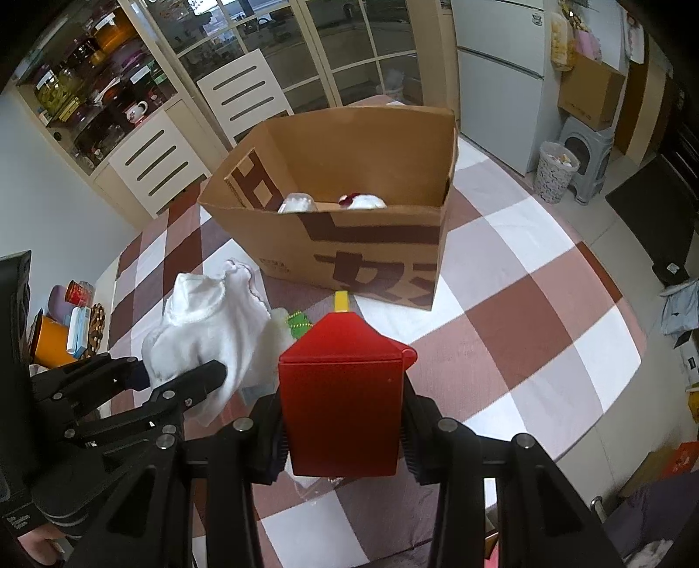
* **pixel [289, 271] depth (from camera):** 31.7 cm
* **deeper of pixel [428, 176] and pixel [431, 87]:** pixel [431, 87]
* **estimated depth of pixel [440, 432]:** 7.1 cm
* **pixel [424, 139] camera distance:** 22.9 cm
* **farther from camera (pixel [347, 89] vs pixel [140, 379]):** pixel [347, 89]
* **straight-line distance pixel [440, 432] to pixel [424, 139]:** 26.6 cm
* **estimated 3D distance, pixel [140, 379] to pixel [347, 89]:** 235.6 cm
